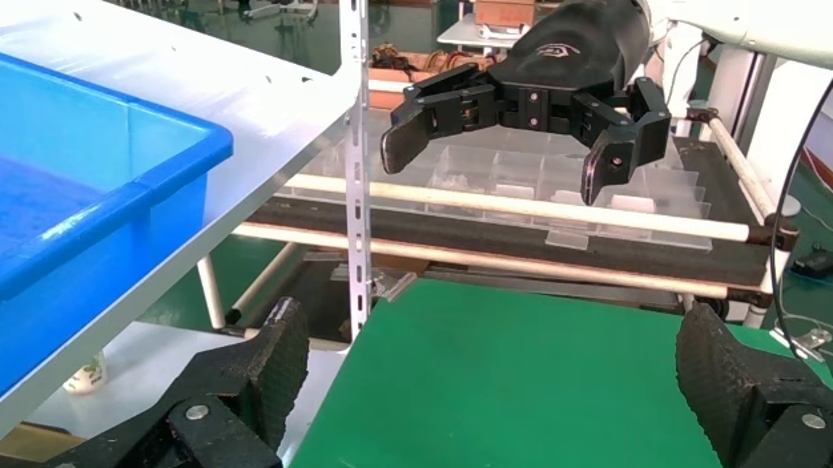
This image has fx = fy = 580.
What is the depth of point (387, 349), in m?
0.740
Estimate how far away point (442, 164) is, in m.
1.253
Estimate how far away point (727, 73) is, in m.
2.160
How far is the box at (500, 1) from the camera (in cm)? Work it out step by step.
True size ~ 43.3 cm
Edge pixels: (475, 1), (535, 3)
Size in the image = sqrt((535 - 475)**2 + (3 - 1)**2) = 60 px
Distance from the camera = focal length * true size / size in the image = 580 * 43.3 / 60 = 418.6 cm
